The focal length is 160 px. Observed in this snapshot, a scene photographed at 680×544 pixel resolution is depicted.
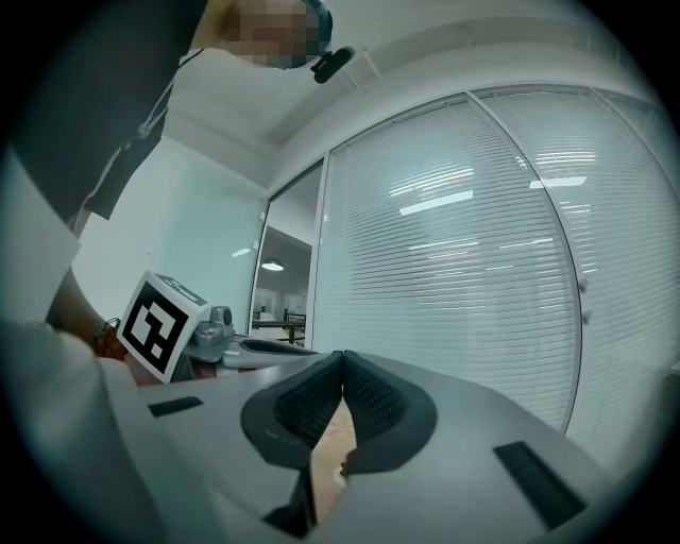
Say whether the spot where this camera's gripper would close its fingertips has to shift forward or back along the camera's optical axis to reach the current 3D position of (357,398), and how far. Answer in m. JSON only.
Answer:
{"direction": "back", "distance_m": 0.028}

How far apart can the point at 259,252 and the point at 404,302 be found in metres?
1.308

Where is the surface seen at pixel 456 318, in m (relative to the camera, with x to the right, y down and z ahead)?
(0.386, 0.159, 0.457)

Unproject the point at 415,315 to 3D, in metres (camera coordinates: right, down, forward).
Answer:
(0.275, 0.163, 0.545)

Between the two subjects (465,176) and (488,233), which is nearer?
(488,233)

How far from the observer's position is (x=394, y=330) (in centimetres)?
57.8

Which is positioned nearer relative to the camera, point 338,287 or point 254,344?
point 254,344

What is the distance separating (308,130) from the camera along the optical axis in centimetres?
157.9

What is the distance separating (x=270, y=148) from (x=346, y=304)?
2.347 m

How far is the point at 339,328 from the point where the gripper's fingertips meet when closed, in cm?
66.8

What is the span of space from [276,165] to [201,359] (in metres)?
2.362

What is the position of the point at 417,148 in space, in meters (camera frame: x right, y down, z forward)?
(0.409, -0.658, 0.691)

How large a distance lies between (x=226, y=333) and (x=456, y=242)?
0.678m

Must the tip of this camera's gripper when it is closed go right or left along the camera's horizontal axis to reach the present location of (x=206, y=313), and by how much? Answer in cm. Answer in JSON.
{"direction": "left", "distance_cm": 13.2}

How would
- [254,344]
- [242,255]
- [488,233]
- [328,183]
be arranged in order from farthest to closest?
[242,255]
[328,183]
[488,233]
[254,344]

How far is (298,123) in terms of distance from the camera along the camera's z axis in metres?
1.730

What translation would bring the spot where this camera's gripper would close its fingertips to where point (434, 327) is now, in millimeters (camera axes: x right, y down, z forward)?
(331, 146, 389)

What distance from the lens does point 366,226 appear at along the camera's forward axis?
0.778 meters

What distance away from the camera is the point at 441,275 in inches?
20.54

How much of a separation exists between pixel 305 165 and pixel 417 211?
1198 millimetres

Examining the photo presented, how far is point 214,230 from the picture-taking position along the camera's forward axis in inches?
45.01

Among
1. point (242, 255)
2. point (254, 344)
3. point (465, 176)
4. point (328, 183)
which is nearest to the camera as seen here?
point (254, 344)

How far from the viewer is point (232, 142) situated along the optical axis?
141.3 centimetres

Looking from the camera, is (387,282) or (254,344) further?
(387,282)

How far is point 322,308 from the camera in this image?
2.730 ft

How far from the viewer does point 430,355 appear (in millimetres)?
474

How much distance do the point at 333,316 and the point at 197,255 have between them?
1.176 meters
